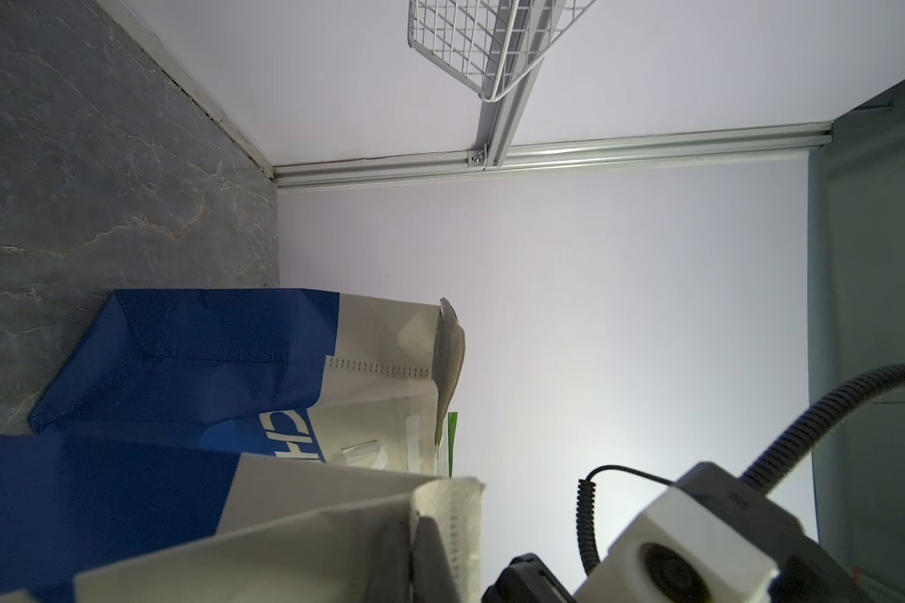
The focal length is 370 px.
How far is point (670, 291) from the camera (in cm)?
66.7
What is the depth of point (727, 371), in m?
0.66
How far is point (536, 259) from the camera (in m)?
0.68
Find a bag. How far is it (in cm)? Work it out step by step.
Position in the image: (286, 373)
Edge pixels: (76, 349), (454, 388)
Size in pixels = √((454 - 76)² + (388 - 349)²) = 380 px
Real size ≈ 27.6 cm
Depth = focal length · real size / size in pixels = 370 · 27.6 / 380 = 26.9 cm
